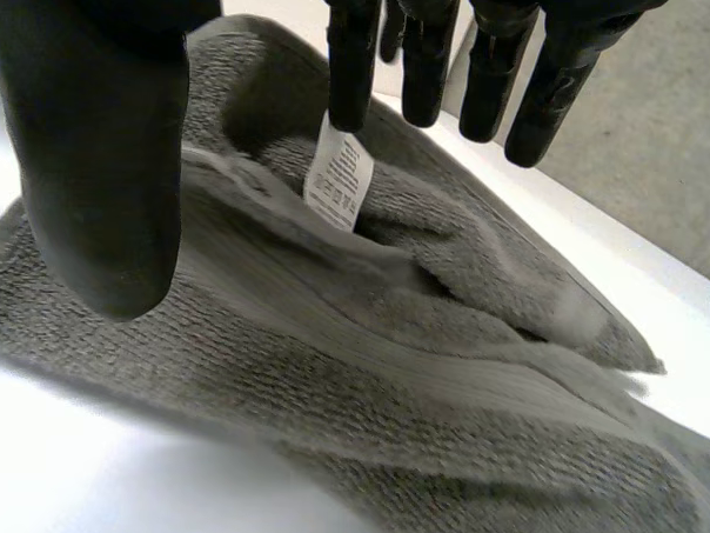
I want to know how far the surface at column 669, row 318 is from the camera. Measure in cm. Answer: 45.0
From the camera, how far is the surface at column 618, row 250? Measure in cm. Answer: 58.0
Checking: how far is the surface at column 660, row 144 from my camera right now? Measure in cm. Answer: 66.0
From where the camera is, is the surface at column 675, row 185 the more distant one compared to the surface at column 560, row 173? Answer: No.
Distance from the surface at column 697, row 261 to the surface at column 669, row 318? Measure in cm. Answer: 24.5
